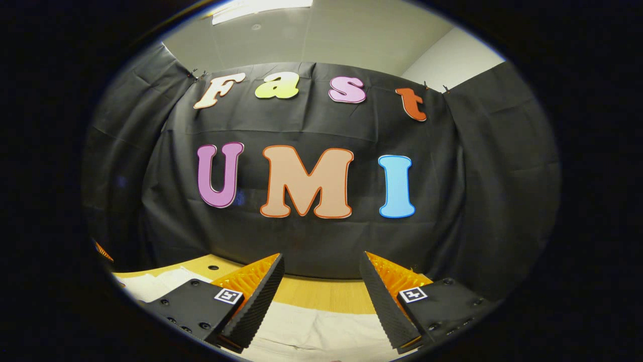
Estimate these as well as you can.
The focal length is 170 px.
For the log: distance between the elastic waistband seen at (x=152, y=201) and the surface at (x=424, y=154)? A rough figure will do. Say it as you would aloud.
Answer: elastic waistband not found
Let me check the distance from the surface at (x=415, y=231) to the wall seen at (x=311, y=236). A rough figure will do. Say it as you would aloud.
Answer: four hundred sixty millimetres
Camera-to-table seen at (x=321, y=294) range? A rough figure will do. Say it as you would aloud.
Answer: four hundred ninety-four millimetres
